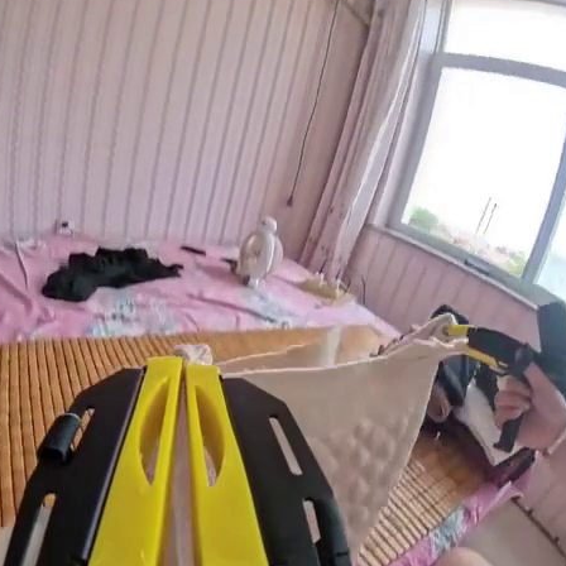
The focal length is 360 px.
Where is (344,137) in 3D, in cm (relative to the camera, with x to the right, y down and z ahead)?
(53.8, -119.7, 290.5)

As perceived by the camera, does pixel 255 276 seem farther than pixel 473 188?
No

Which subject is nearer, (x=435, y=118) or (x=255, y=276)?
(x=255, y=276)

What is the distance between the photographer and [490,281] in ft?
7.544

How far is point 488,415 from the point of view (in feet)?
3.513

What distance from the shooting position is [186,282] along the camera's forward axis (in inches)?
70.55

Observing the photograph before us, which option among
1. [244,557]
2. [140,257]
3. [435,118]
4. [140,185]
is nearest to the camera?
[244,557]

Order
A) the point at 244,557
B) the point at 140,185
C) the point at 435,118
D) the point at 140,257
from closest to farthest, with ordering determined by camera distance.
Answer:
the point at 244,557, the point at 140,257, the point at 140,185, the point at 435,118

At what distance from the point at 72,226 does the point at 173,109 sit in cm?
103.1

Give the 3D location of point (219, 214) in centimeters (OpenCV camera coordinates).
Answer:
(-46.6, -53.1, 270.6)

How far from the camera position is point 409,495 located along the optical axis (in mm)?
853

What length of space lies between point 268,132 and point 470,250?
5.609 ft

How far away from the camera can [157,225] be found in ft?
8.029

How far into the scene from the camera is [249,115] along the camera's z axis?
2527 mm

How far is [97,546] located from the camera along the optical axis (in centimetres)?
4.9

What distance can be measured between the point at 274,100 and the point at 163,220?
1234 millimetres

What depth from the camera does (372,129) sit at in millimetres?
2719

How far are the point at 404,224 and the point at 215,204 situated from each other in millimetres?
1541

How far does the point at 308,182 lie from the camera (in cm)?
307.1

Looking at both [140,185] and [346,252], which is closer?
[140,185]

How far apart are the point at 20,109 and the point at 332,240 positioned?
2.447 metres

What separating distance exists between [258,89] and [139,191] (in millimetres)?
1143

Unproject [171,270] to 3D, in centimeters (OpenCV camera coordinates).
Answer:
(-58.4, -7.4, 184.1)
